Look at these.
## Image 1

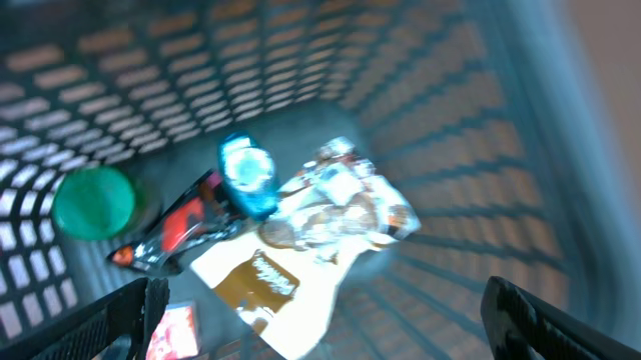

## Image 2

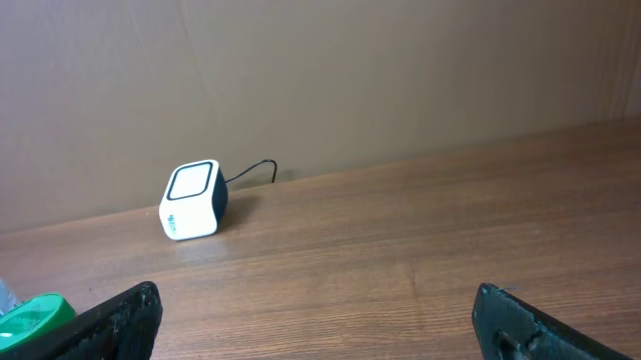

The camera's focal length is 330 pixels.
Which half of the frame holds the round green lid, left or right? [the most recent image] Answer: Left
